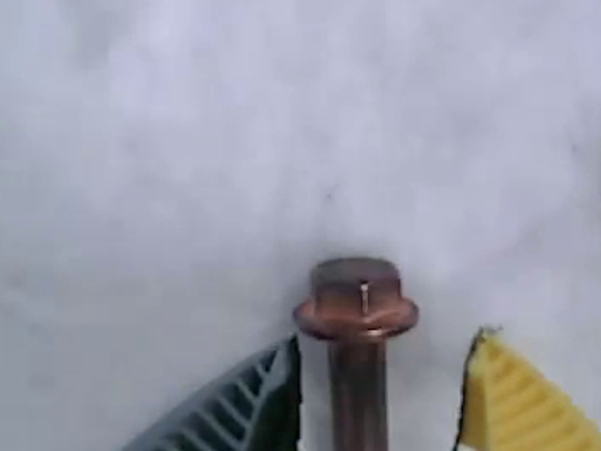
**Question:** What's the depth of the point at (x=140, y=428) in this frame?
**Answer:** ~5.7 inches

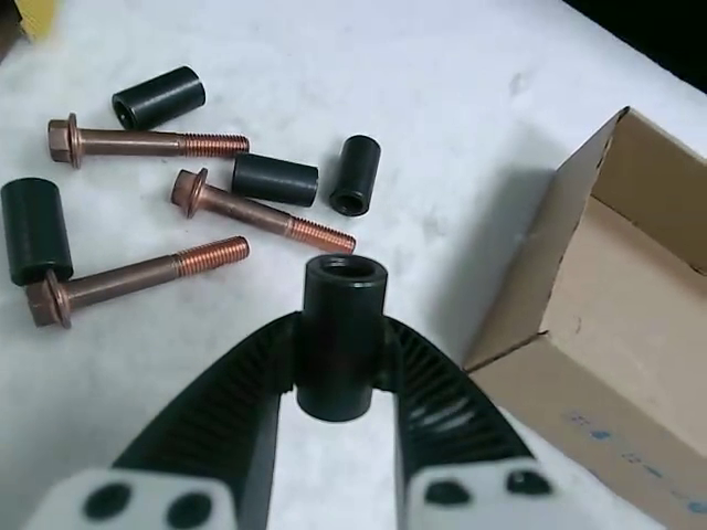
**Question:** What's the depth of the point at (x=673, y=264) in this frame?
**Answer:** ~10.5 inches

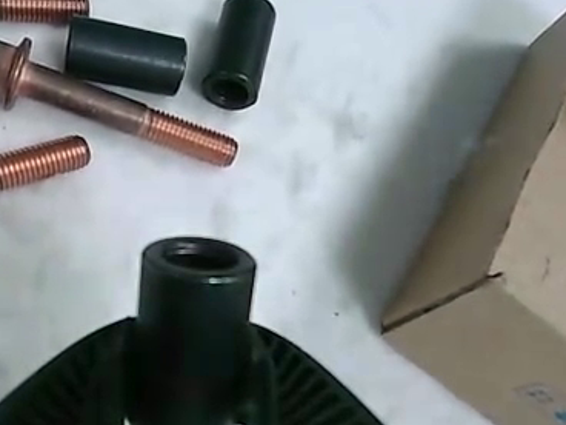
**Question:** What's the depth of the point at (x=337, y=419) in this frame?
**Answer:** ~4.1 inches

